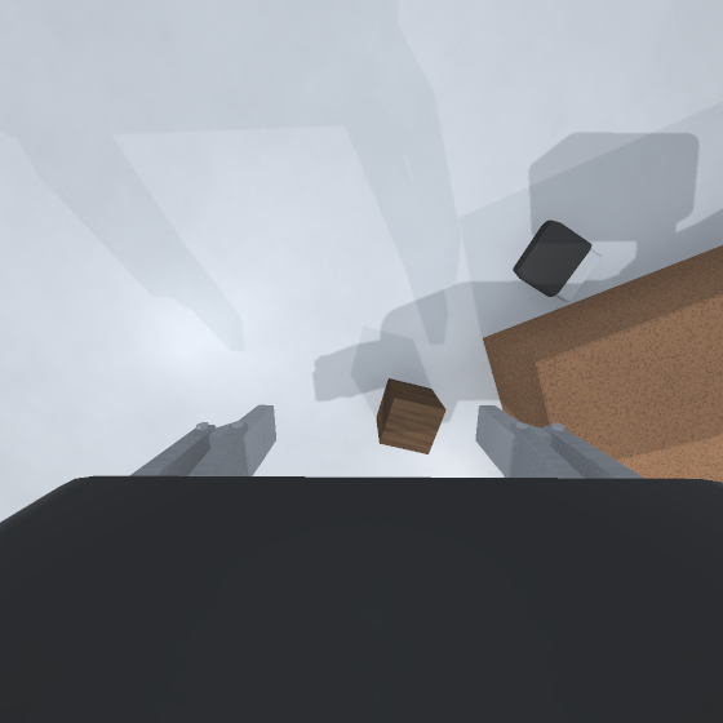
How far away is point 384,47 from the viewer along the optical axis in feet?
0.416

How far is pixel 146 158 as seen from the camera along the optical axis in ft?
0.455

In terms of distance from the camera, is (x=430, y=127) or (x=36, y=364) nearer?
(x=430, y=127)

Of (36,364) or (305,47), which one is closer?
(305,47)

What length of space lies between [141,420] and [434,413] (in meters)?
0.198

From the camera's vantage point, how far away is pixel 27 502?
203 millimetres

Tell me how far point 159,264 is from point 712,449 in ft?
1.021

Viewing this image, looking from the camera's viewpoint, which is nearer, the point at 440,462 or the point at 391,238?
the point at 391,238

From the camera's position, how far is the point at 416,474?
199mm

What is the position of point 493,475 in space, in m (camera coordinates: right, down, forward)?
(0.101, 0.087, 0.201)

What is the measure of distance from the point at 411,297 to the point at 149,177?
0.158 meters

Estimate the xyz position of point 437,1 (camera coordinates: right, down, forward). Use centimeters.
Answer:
(3.5, -16.7, 12.2)

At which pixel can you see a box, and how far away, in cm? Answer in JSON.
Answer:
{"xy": [628, 369], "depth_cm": 11.8}

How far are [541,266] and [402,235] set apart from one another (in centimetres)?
8.1

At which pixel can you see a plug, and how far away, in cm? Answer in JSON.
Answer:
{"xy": [557, 261], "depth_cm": 14.8}

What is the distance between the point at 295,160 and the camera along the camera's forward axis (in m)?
0.140

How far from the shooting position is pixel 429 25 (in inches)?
4.90

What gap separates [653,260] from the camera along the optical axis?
0.156 meters

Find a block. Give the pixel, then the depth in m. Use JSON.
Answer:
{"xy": [408, 416], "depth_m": 0.150}

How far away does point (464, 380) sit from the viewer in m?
0.177
